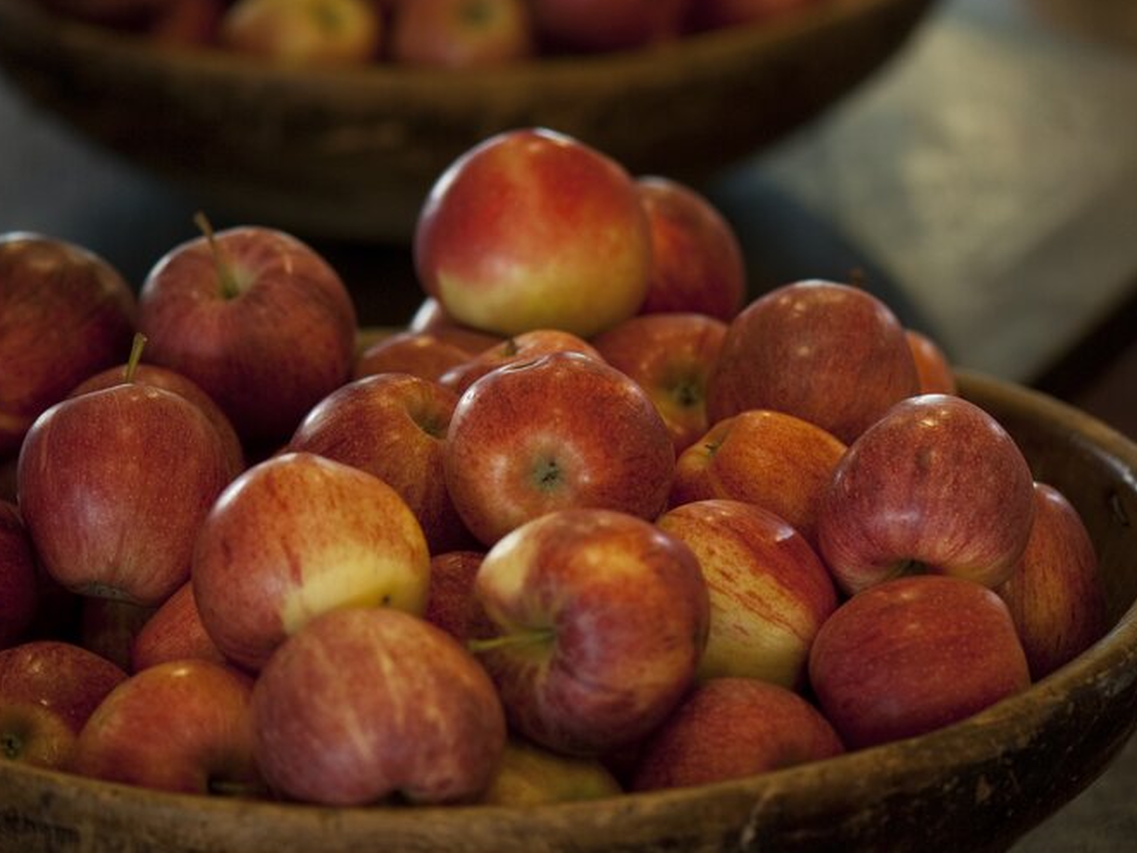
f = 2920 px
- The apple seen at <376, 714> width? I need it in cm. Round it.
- 7 cm
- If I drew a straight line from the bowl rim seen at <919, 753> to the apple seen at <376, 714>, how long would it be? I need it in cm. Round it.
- 16 cm
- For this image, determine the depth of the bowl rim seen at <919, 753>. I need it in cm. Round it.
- 86 cm
